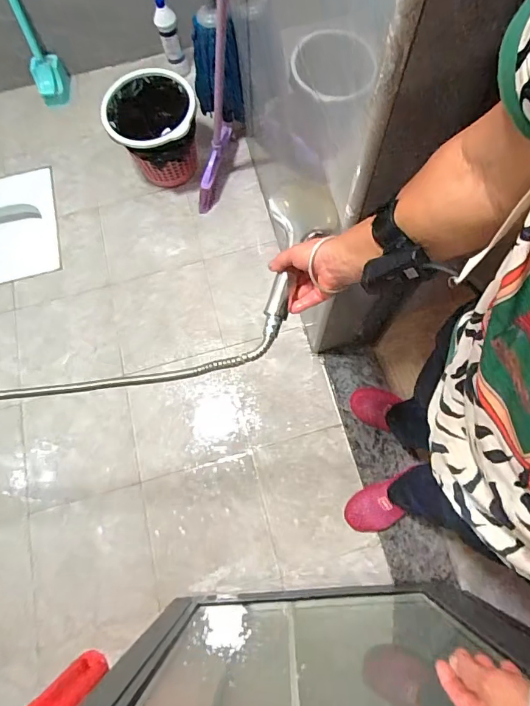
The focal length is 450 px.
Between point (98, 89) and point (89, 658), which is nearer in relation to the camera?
point (89, 658)

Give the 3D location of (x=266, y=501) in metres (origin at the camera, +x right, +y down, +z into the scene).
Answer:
(0.004, 0.383, 1.209)

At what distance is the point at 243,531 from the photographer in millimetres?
1179

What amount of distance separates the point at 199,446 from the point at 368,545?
1.683 feet

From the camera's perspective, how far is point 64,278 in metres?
1.435

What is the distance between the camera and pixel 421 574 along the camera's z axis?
1.160 m

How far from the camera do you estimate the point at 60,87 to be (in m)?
1.514

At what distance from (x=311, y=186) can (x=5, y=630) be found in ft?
4.638

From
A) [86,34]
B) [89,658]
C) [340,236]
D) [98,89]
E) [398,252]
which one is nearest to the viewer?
[398,252]

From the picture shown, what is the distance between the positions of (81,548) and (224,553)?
0.355 metres

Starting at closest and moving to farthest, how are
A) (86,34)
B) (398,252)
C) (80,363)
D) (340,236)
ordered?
(398,252)
(340,236)
(80,363)
(86,34)

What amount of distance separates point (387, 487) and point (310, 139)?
101.1 centimetres

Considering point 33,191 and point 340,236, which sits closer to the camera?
point 340,236

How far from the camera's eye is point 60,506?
3.957ft

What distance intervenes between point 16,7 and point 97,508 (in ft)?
4.948

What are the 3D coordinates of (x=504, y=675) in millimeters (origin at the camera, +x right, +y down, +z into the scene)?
(221, 295, 437)

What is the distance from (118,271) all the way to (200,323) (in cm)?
31.2

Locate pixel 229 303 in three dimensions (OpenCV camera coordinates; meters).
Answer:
(-0.107, -0.156, 1.361)

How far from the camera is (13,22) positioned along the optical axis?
53.05 inches

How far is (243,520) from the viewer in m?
1.188

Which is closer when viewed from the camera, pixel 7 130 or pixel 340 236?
pixel 340 236

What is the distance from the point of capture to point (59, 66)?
1.517 m

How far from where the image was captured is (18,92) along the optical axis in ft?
5.050
